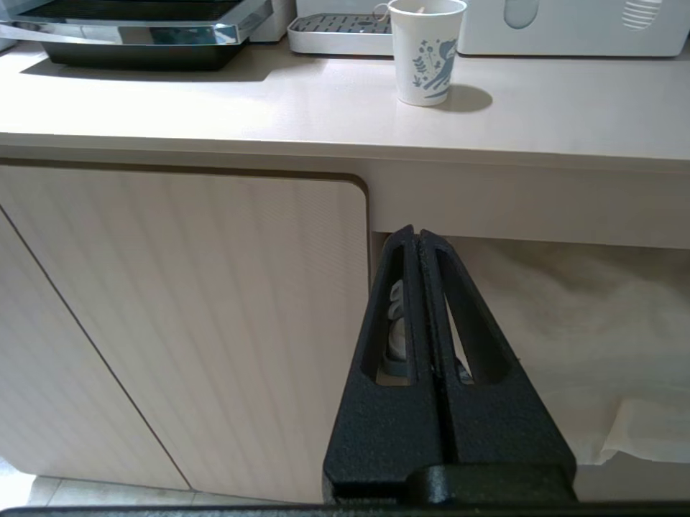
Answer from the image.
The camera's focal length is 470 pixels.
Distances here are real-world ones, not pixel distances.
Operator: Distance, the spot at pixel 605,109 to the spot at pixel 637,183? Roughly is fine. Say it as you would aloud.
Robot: four inches
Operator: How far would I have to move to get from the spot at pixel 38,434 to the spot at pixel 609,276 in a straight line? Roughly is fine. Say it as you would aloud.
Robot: forty-three inches
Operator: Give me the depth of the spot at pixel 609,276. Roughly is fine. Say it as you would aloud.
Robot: twenty-seven inches
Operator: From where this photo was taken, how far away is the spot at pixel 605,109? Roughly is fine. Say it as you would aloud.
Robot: eighteen inches
